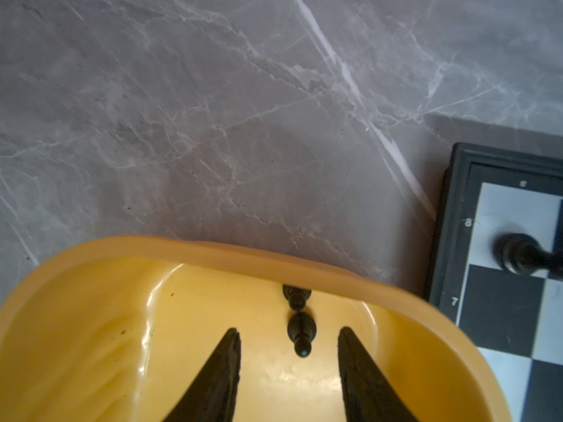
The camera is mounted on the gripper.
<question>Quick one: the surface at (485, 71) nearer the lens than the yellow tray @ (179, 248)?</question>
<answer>no</answer>
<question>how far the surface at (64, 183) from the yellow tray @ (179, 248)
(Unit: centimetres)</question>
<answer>12.6 centimetres</answer>
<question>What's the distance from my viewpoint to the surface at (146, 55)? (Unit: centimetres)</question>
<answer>13.9 centimetres</answer>
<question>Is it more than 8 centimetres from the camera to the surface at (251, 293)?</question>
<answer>yes</answer>
